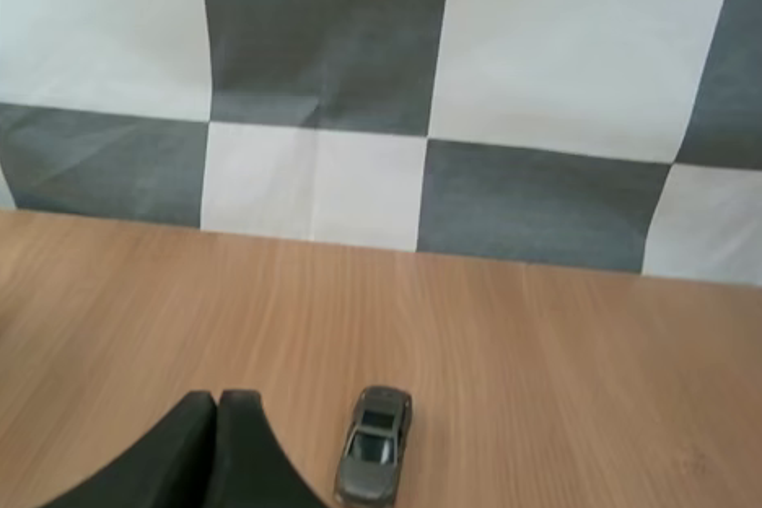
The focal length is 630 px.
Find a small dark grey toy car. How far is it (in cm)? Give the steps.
Position in the image: (376, 438)
Edge pixels: (346, 444), (403, 455)
Apparent size = √((403 − 346)² + (455 − 444)²) = 58 px
Real size ≈ 2.5 cm
Depth = focal length × real size ÷ apparent size = 630 × 2.5 ÷ 58 = 27.2 cm
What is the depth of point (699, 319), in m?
0.392
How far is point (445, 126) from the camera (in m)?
0.431
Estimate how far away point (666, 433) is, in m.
0.309
